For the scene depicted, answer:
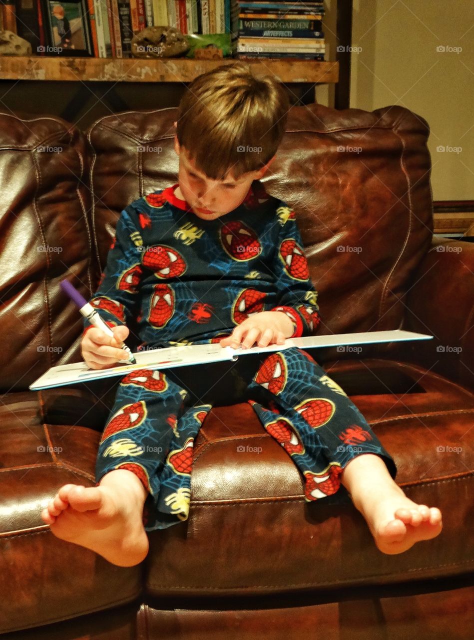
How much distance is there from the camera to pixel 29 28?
1.81 m

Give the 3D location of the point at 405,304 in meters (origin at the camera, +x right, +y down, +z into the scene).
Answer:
(0.44, -0.04, 1.52)

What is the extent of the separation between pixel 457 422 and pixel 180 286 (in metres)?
0.62

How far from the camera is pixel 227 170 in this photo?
113cm

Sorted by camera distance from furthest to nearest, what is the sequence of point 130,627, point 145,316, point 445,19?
point 445,19 → point 145,316 → point 130,627

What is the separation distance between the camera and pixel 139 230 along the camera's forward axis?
4.19 ft

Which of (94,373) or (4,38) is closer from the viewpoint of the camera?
(94,373)

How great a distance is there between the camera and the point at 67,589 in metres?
0.87

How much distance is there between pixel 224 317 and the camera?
1.26m

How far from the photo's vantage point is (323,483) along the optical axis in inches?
36.3

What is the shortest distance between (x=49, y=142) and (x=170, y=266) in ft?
1.50

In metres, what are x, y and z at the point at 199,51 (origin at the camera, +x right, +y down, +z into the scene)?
(-0.12, -0.85, 1.85)

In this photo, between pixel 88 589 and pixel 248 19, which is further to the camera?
pixel 248 19

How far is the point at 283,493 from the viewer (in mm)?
931

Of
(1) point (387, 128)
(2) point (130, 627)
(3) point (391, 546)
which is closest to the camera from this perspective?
(3) point (391, 546)

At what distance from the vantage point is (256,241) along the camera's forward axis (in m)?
1.30

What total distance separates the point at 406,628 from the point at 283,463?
0.38m

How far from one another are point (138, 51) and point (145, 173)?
0.61 m

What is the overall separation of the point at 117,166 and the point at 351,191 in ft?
1.92

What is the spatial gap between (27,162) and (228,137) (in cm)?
54

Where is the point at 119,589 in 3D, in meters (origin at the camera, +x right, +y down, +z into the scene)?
(-0.18, 0.42, 0.91)

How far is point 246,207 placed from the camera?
4.32 ft

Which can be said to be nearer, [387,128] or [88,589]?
[88,589]
